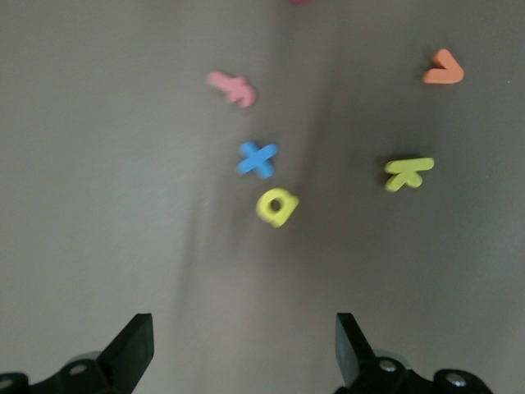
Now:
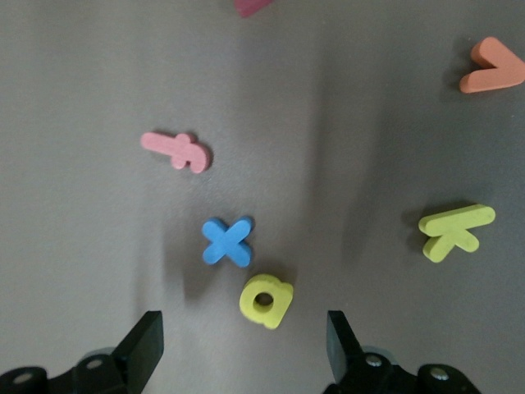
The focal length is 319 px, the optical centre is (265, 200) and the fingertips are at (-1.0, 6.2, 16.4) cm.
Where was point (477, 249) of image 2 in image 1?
[420, 185]
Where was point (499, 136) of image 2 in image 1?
[443, 114]
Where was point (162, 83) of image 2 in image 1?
[230, 40]
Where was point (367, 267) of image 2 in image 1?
[348, 191]
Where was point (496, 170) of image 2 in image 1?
[439, 136]
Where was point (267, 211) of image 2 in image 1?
[288, 141]
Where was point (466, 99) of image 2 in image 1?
[425, 87]
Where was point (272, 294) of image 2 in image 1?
[282, 201]
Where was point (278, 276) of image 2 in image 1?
[288, 189]
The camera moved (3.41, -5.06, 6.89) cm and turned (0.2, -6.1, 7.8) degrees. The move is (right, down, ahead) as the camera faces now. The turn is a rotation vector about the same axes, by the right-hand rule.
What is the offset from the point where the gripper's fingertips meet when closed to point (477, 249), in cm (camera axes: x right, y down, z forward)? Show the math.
Match in image 1: (420, 185)
Lens distortion: small
Without the rotation = (420, 185) rotated by (-0.2, 6.1, -7.8) degrees = (461, 161)
Disparity in y = 161 - 249 = -88 px
Pixels from centre = 161 - 200 = -39 px
Depth = (focal length · move down - pixels from centre · move ahead) / disparity = (319 · (-5.06) - (-39) · 6.89) / (-88) = (-1614.14 - (-268.71)) / (-88) = -1345.43 / (-88) = 15.3 cm
Right of the camera ≈ 10.4 cm
Down from the camera ≈ 2.3 cm
Offset = (right, down, depth) - fingertips = (10.4, 2.3, 15.3) - (-1.0, 6.2, 16.4) = (11.4, -3.9, -1.1) cm
Between the fingers? no
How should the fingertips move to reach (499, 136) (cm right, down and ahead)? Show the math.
Match in image 1: (443, 114)
Lens distortion: small
Without the rotation = (443, 114) rotated by (-0.2, 6.1, -7.8) degrees = (476, 82)
Disparity in y = 82 - 136 = -54 px
Pixels from centre = 82 - 200 = -118 px
Depth = (focal length · move down - pixels from centre · move ahead) / disparity = (319 · (-5.06) - (-118) · 6.89) / (-54) = (-1614.14 - (-813.02)) / (-54) = -801.12 / (-54) = 14.8 cm
Right of the camera = (x - centre x) · depth / focal length = (499 - 265) · 14.8 / 319 = 10.9 cm
Down from the camera = (y - centre y) · depth / focal length = (136 - 200) · 14.8 / 319 = -3.0 cm
Offset = (right, down, depth) - fingertips = (10.9, -3.0, 14.8) - (-1.0, 6.2, 16.4) = (11.9, -9.2, -1.6) cm
Between the fingers? no
